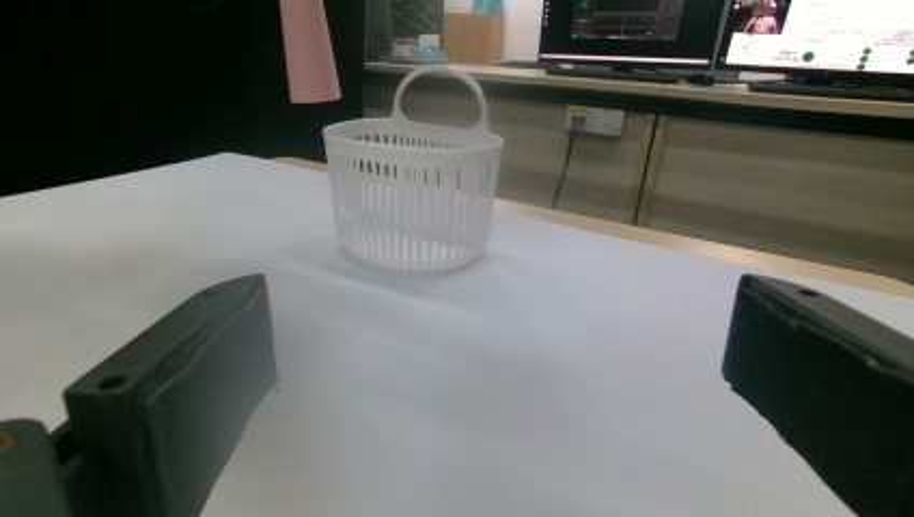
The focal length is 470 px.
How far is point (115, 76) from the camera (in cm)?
91.8
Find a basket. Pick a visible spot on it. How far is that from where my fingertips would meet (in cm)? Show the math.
Where the fingertips would meet: at (493, 285), depth ≈ 11.2 cm
Basket: at (414, 171), depth ≈ 31.0 cm
Forward = object depth - fingertip depth = 31.0 - 11.2 = 19.8 cm
Right of the fingertips ≈ -3.6 cm
Down from the fingertips ≈ -6.4 cm
Total distance = sqrt(forward^2 + right^2 + down^2) = sqrt(19.8^2 + (-3.6)^2 + (-6.4)^2) = 21.1 cm
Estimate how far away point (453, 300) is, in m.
0.316
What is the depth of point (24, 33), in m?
0.773
